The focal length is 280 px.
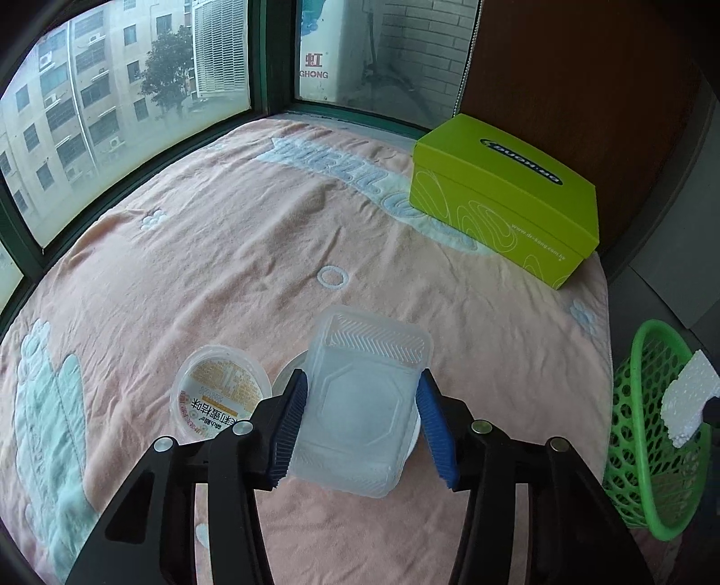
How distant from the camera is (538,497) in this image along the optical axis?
4.9 centimetres

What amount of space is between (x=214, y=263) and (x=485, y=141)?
32.0cm

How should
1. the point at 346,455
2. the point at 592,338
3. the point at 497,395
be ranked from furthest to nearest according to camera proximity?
the point at 592,338
the point at 497,395
the point at 346,455

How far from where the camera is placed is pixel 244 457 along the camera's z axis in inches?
2.54

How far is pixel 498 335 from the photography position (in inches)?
8.57

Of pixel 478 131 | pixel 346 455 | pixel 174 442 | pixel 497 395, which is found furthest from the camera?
pixel 478 131

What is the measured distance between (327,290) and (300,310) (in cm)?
2.9

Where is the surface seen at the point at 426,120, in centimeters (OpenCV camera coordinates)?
(26.1, -71.8, 87.7)

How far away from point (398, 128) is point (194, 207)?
0.408m

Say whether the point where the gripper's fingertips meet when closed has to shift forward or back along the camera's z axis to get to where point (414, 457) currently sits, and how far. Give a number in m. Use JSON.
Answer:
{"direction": "forward", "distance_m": 0.030}

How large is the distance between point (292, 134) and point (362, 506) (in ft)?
1.787

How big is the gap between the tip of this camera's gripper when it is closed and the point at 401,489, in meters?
0.089

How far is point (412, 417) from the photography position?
0.337 ft

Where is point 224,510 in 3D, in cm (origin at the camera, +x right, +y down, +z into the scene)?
(-3.0, 4.5, 4.3)

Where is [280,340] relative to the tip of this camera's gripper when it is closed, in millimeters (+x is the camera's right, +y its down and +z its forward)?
(-60, -9, 74)

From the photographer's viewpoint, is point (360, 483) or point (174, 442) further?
point (360, 483)

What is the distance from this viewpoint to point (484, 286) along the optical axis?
0.812 ft

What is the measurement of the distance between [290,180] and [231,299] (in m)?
0.195

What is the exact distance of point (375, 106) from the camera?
0.799 metres

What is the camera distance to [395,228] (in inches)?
11.19

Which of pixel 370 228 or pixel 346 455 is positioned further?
pixel 370 228

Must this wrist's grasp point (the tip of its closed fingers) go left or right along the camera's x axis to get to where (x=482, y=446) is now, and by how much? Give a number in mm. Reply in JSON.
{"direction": "right", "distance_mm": 35}

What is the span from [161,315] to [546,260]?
38.1 centimetres

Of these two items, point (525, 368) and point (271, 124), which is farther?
point (271, 124)

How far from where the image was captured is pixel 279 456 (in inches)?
2.78

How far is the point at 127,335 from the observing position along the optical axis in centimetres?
19.0

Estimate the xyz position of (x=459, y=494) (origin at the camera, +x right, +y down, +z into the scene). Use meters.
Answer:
(0.067, 0.126, 0.146)
